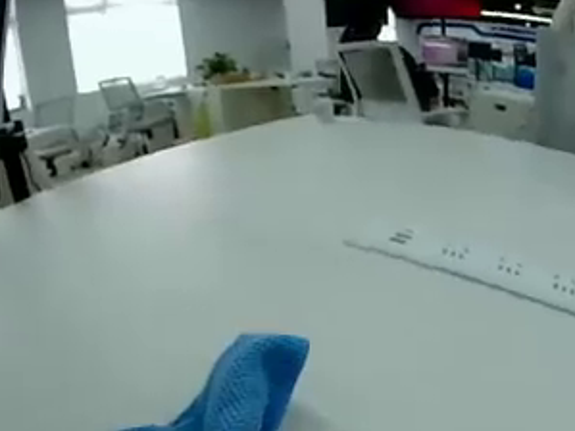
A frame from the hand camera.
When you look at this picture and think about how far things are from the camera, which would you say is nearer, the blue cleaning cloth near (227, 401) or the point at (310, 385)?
The blue cleaning cloth near (227, 401) is closest.
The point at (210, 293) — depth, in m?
About 0.237 m.
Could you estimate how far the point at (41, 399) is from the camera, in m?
0.149 m or so.
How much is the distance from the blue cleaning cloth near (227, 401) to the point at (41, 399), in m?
approx 0.107 m
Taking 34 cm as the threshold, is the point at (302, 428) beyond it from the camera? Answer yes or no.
no
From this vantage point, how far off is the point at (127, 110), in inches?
Roughly 142.7 in.
